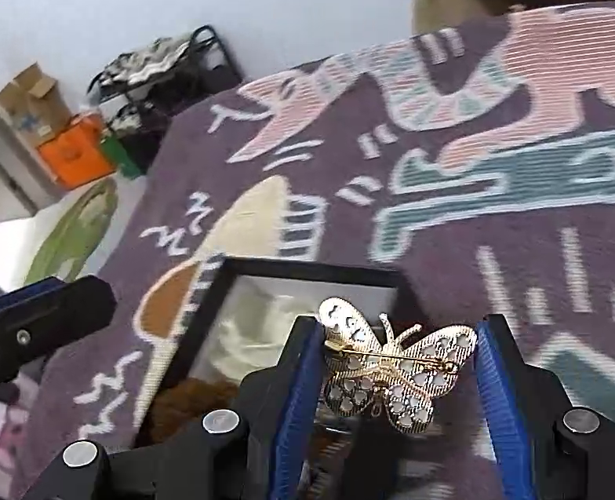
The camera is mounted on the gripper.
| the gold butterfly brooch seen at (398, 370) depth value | 11.4 cm |
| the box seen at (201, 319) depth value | 24.2 cm |
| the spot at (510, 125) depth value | 30.8 cm |
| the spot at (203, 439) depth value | 7.8 cm |
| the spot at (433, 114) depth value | 35.4 cm |
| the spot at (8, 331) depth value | 12.9 cm |
